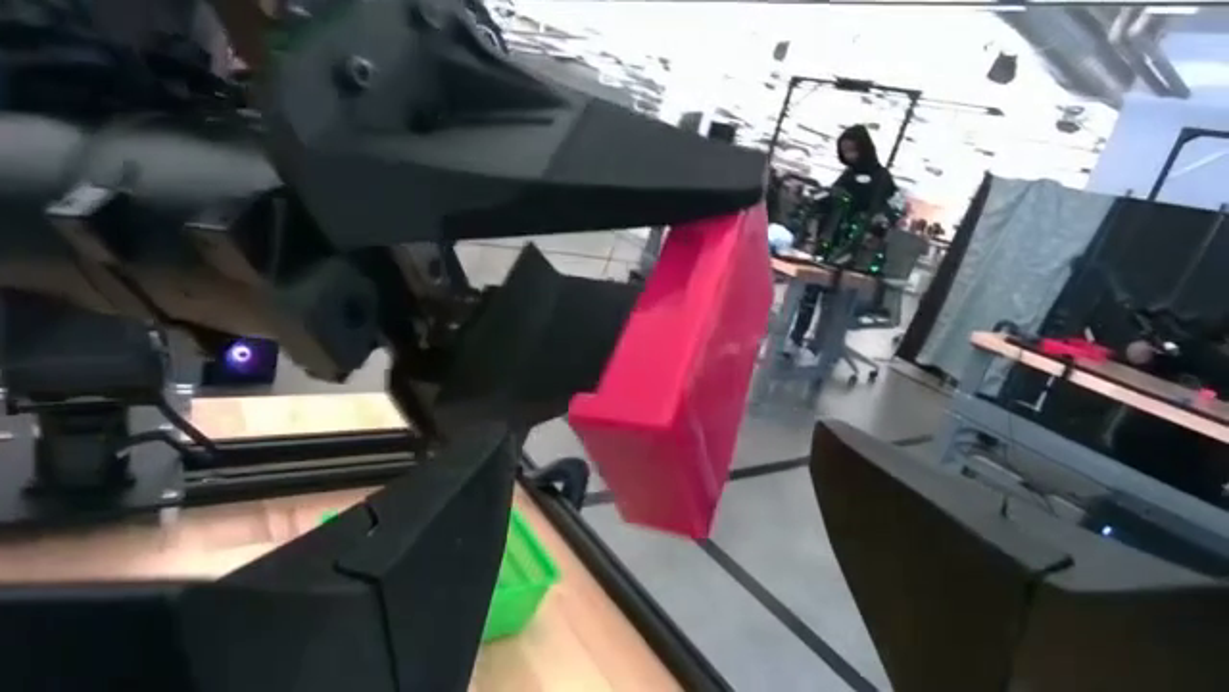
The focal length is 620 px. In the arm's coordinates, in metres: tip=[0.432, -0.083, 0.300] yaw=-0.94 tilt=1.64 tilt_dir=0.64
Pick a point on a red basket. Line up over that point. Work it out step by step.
Red basket: pixel (659, 420)
Where the gripper would land: (672, 447)
Offset right in the picture ≈ -0.007 m
Offset up in the picture ≈ -0.022 m (as if seen from straight overhead; perspective puts the point's pixel above the landing spot)
Picture right, in the arm's axes = (cos(yaw), sin(yaw)) = (cos(-0.94), sin(-0.94)) = (0.590, -0.808)
Picture up, in the arm's axes = (-sin(yaw), cos(yaw)) = (0.808, 0.590)
Move = offset right × picture right + offset up × picture up = -0.007 × (0.590, -0.808) + (-0.022) × (0.808, 0.590) = (-0.022, -0.007) m
Goal = tip + move = (0.432, -0.083) + (-0.022, -0.007) = (0.410, -0.090) m
Length of the move = √((-0.022)² + (-0.007)²) = 0.023 m
Lined up before the move (within 0.02 m)? 0.023 ≥ 0.02, so no
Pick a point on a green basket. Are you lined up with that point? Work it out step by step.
Green basket: pixel (527, 579)
Where the gripper would land: (672, 447)
Offset right in the picture ≈ -0.012 m
Offset up in the picture ≈ 0.309 m (as if seen from straight overhead; perspective puts the point's pixel below the landing spot)
Picture right, in the arm's axes = (cos(yaw), sin(yaw)) = (cos(-0.94), sin(-0.94)) = (0.590, -0.808)
Picture up, in the arm's axes = (-sin(yaw), cos(yaw)) = (0.808, 0.590)
Move = offset right × picture right + offset up × picture up = -0.012 × (0.590, -0.808) + 0.309 × (0.808, 0.590) = (0.243, 0.192) m
Goal = tip + move = (0.432, -0.083) + (0.243, 0.192) = (0.675, 0.109) m
Length of the move = √(0.243² + 0.192²) = 0.310 m
Lined up (within 0.02 m)? 0.310 ≥ 0.02, so no
